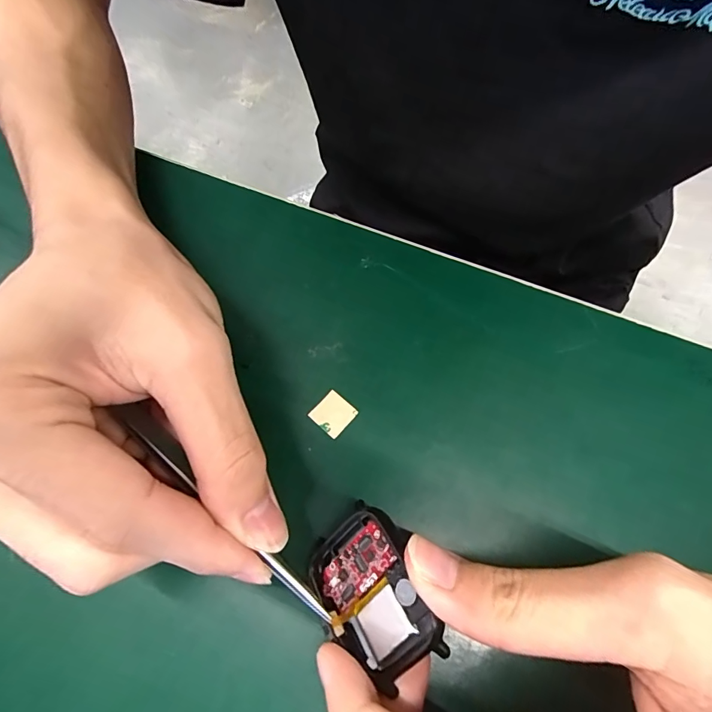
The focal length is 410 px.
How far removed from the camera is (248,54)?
55.52 inches

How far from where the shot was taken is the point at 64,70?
20.0 centimetres

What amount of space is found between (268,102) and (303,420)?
1462mm

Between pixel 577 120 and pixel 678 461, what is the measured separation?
210 millimetres

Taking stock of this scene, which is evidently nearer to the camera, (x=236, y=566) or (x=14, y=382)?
(x=14, y=382)

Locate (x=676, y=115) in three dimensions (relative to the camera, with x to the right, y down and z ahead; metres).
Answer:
(0.181, -0.135, 0.219)

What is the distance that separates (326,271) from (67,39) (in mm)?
183

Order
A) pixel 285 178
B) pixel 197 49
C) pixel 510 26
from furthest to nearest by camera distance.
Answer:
pixel 197 49 > pixel 285 178 > pixel 510 26

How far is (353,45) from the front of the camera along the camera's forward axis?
279 mm

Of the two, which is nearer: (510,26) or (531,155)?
(510,26)

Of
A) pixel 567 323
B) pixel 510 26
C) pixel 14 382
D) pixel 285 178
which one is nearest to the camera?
pixel 14 382

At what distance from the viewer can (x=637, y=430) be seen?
167 mm

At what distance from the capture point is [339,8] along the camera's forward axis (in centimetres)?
26.1

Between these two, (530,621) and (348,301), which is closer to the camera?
(530,621)

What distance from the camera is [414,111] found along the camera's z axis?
300 mm

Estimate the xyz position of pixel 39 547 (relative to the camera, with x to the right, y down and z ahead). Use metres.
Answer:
(-0.082, 0.049, 0.111)

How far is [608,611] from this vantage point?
102 millimetres

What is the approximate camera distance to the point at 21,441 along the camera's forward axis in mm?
100

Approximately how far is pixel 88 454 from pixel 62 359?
2.7 centimetres

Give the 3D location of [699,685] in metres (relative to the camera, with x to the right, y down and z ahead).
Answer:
(0.076, 0.072, 0.091)

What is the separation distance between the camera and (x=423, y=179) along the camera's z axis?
35.1 cm

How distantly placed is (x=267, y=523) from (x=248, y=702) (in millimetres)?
58

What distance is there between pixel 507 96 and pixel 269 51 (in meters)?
1.486
